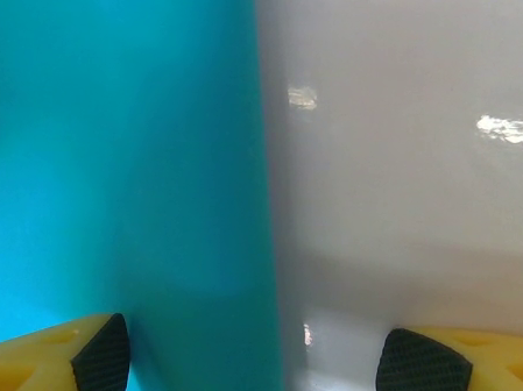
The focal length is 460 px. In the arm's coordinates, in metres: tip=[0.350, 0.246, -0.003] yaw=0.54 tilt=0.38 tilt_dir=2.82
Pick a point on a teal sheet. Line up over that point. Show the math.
Teal sheet: pixel (72, 32)
Spot straight below the gripper: (267, 335)
Offset right in the image ≈ -0.031 m
Offset up in the image ≈ 0.059 m
Image right, in the arm's axes = (cos(yaw), sin(yaw)) = (cos(0.54), sin(0.54)) = (0.858, 0.514)
Image up, in the arm's axes = (-sin(yaw), cos(yaw)) = (-0.514, 0.858)
Move = offset right · image right + offset up · image up = -0.031 · (0.858, 0.514) + 0.059 · (-0.514, 0.858) = (-0.057, 0.035) m
Goal = tip + move = (0.350, 0.246) + (-0.057, 0.035) = (0.293, 0.281) m
Distance to move = √((-0.057)² + 0.035²) = 0.067 m
Lined up before moving (within 0.02 m)? 0.067 ≥ 0.02, so no
